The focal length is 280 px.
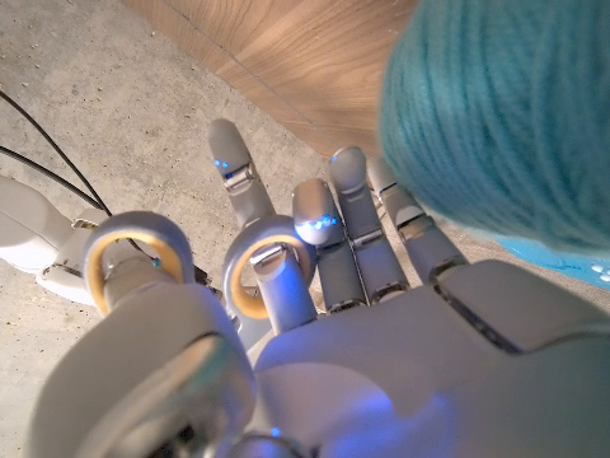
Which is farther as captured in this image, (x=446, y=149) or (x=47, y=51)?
(x=47, y=51)

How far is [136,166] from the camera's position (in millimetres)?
667

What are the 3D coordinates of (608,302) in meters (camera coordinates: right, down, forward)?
(0.433, 0.096, 0.400)

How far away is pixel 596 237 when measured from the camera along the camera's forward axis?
7.0 centimetres

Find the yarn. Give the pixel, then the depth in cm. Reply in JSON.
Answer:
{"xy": [554, 115], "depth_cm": 5.9}

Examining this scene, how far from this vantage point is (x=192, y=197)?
739 millimetres

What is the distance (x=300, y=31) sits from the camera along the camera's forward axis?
0.281 metres

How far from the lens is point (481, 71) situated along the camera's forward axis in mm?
71

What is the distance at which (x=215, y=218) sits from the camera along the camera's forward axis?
780mm

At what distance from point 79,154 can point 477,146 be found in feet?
2.524

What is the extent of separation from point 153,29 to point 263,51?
37.9cm

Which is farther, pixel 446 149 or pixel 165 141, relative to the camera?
pixel 165 141

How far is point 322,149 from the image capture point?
75.2 cm

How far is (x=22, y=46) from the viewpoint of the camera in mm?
535

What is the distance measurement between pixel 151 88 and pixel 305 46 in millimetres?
484

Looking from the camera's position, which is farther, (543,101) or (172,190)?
(172,190)

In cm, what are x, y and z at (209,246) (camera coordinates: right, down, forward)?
(-27.0, 4.5, 79.7)

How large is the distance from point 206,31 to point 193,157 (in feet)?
1.054
